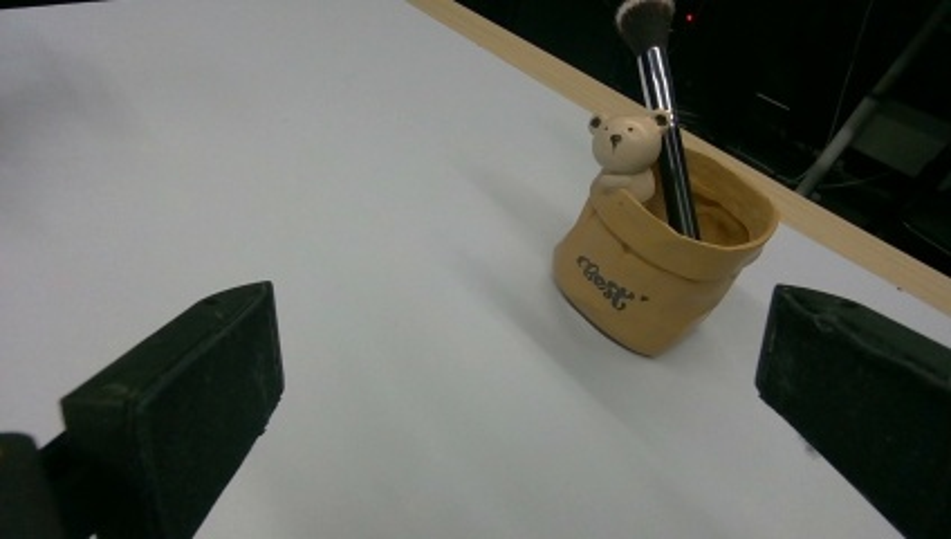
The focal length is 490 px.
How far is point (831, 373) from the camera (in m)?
0.074
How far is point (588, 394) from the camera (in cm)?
22.3
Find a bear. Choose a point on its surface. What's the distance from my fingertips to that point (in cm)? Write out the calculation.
Where the fingertips would meet: at (513, 297), depth ≈ 11.2 cm
Bear: at (629, 135), depth ≈ 19.4 cm
Ahead = object depth - fingertip depth = 19.4 - 11.2 = 8.2 cm
Right of the fingertips ≈ 5.3 cm
Down from the fingertips ≈ -5.9 cm
Straight-line distance = √(ahead² + right² + down²) = √(8.2² + 5.3² + (-5.9)²) = 11.4 cm
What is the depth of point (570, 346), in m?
0.241
